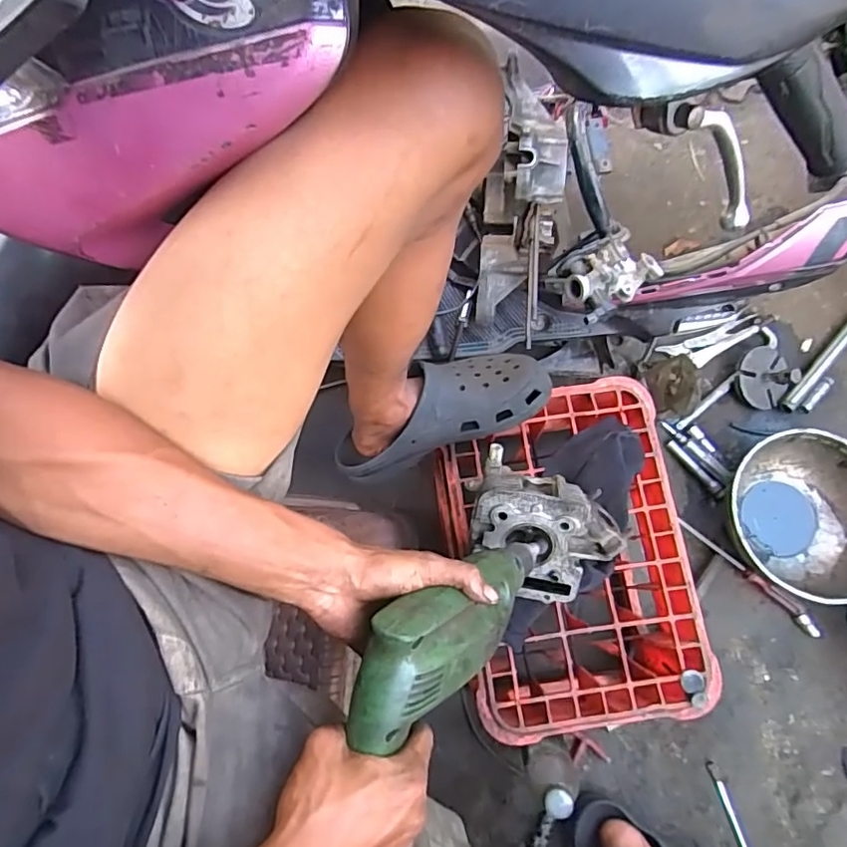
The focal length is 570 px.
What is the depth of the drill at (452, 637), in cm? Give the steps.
Endpoints: (346, 734), (537, 546)
Actual size ≈ 20.5 cm
Size in pixels = √((537 - 346)² + (734 - 546)²) = 268 px
Depth = focal length · actual size / size in pixels = 570 · 20.5 / 268 = 43.6 cm
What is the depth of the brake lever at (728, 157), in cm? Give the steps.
Endpoints: (700, 105), (743, 229)
Actual size ≈ 8.0 cm
Size in pixels = √((743 - 700)² + (229 - 105)²) = 131 px
Depth = focal length · actual size / size in pixels = 570 · 8.0 / 131 = 34.8 cm
